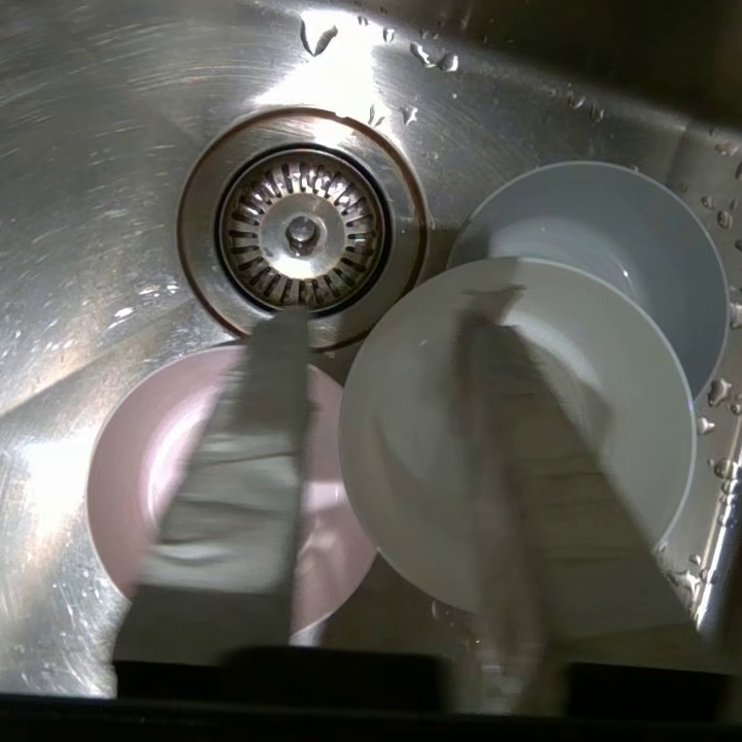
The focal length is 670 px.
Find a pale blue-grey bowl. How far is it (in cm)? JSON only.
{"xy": [608, 221], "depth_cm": 29.8}
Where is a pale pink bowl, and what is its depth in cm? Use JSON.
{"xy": [124, 485], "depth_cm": 28.9}
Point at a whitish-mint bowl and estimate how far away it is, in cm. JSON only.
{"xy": [411, 452], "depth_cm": 22.8}
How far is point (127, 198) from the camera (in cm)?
29.9
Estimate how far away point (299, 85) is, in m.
0.302
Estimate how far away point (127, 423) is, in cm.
29.2
